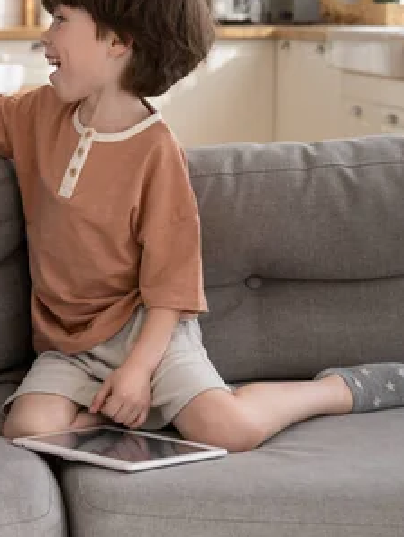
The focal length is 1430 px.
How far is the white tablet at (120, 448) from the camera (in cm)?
189.2
